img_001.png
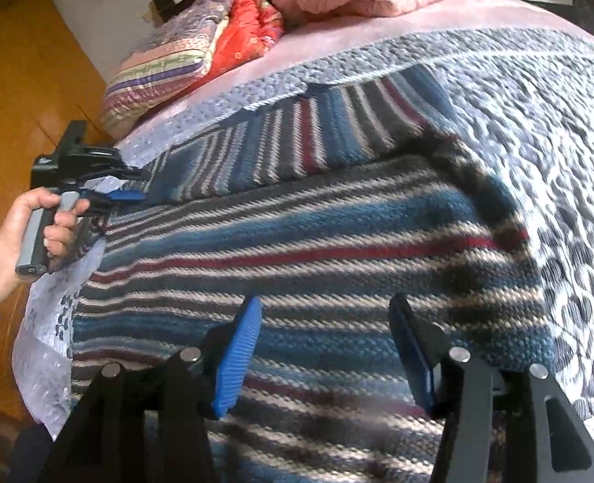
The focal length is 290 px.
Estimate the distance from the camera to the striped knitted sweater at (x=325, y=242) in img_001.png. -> 219 mm.
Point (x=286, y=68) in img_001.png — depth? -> 527 mm.
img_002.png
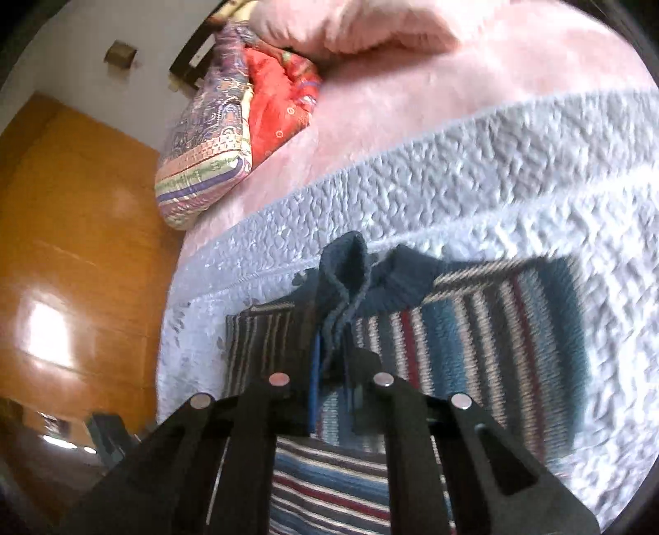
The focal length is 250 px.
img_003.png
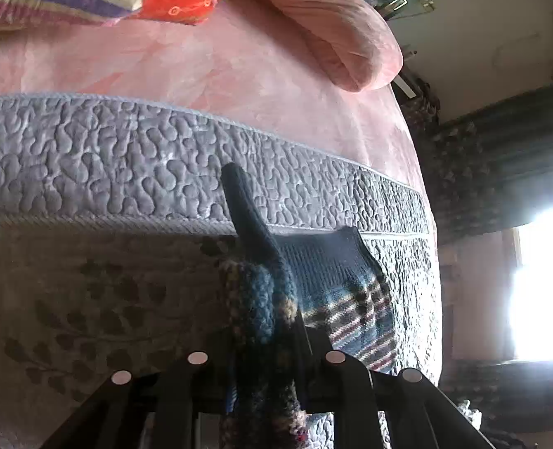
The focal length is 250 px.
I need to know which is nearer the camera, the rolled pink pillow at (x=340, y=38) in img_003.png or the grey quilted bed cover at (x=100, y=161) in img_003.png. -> The grey quilted bed cover.
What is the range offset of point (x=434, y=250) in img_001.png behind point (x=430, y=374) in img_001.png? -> 109 mm.
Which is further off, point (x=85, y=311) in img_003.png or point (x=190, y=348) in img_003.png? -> Point (x=190, y=348) in img_003.png.
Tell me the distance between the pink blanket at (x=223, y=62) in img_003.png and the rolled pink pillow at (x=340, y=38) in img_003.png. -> 301 mm.
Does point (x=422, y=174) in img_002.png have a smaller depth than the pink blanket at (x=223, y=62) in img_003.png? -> Yes.
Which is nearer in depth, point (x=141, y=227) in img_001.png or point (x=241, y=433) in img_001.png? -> Point (x=241, y=433) in img_001.png.
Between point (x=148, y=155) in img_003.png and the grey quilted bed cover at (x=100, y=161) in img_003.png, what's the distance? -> 58 mm.
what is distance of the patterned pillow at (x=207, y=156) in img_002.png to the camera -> 492 mm.
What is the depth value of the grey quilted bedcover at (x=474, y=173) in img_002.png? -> 249 mm.
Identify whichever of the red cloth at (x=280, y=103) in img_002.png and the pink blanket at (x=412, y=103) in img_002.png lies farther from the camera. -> The red cloth.
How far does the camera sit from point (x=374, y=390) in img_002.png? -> 81 mm.
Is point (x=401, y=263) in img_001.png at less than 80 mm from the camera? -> No.
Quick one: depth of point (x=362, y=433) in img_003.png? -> 44 mm.
